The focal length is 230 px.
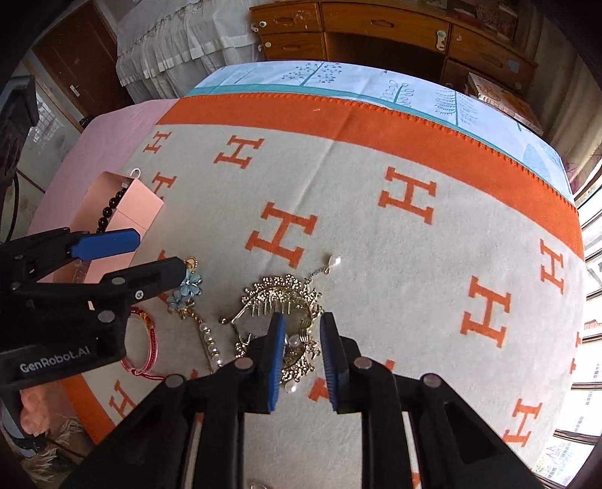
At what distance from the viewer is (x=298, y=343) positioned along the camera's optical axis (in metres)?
0.14

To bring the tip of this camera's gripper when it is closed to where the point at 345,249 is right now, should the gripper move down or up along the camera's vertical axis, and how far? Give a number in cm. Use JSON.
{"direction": "up", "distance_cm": 4.4}

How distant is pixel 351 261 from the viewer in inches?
6.26

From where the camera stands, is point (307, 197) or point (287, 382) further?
point (307, 197)

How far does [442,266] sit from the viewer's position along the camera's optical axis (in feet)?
0.48

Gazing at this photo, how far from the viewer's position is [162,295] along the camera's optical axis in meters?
0.18

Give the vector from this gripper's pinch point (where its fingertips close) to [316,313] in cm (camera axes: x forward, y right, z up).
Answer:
(2.0, 0.9, 0.0)

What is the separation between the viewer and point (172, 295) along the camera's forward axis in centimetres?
17.3

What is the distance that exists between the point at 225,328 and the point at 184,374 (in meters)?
0.06

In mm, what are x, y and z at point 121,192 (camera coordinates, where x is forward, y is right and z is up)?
(219, -232, 86)

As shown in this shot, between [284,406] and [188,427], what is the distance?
9.4 centimetres

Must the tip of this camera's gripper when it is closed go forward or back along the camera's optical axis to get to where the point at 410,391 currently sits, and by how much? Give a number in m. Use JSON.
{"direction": "back", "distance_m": 0.064}

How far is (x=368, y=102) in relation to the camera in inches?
8.55

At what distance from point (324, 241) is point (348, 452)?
0.16 metres

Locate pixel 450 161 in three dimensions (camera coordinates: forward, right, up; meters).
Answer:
(0.173, 0.142, 0.093)

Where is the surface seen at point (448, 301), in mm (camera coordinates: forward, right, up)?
(137, 103, -30)

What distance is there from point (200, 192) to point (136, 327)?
0.15 meters

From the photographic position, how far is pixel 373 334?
0.460 ft

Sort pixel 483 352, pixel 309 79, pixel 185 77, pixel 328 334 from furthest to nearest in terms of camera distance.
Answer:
pixel 185 77, pixel 309 79, pixel 483 352, pixel 328 334

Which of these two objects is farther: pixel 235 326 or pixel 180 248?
pixel 180 248

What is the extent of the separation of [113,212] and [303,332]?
0.29 meters

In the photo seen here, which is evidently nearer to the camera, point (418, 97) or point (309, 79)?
point (418, 97)

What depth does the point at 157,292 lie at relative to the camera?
10.3 cm

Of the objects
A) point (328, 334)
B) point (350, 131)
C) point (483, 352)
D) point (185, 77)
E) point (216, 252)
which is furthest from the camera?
point (185, 77)

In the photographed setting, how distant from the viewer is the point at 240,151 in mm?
216

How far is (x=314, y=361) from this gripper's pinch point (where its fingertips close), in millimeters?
33

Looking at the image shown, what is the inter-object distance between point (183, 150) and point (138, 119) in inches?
28.13
